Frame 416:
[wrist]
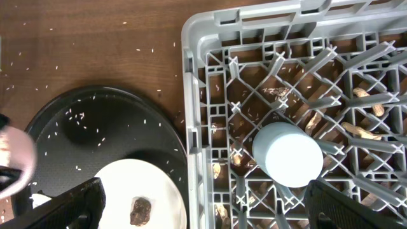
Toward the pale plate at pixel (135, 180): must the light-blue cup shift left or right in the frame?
Left
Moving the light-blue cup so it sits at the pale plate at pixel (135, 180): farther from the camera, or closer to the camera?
Farther
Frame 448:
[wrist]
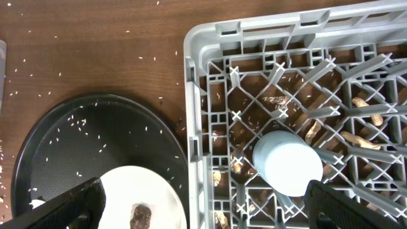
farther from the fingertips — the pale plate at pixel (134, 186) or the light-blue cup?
The pale plate
